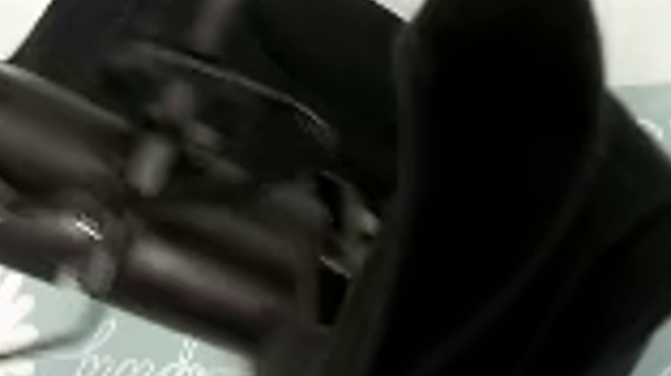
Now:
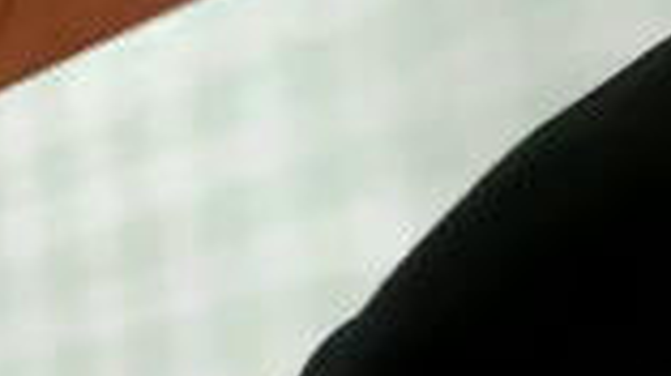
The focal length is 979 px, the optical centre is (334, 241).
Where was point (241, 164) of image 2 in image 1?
out of view
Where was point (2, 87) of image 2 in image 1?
out of view
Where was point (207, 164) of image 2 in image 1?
out of view
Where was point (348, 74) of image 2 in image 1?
out of view
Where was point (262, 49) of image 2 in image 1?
out of view
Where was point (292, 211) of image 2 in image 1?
out of view
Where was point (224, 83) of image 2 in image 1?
out of view
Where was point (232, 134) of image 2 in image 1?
out of view
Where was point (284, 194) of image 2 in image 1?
out of view
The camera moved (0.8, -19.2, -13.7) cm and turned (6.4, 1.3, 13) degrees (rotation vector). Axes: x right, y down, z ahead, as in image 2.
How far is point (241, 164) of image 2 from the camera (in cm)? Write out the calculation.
In image 1: out of view, so can't triangulate
Depth by eye ≈ 65.9 cm
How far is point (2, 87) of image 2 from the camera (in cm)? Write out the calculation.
In image 1: out of view, so can't triangulate
Depth by eye ≈ 77.6 cm
